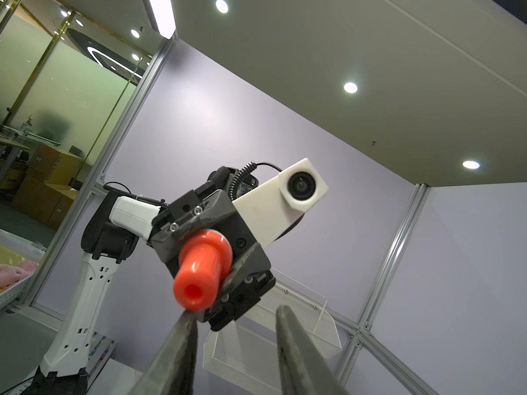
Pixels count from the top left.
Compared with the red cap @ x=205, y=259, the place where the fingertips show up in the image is lower.
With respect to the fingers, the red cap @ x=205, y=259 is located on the left.
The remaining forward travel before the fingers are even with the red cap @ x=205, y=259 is 8 mm.
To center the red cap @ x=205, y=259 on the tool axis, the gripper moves 13 mm left and 24 mm up.
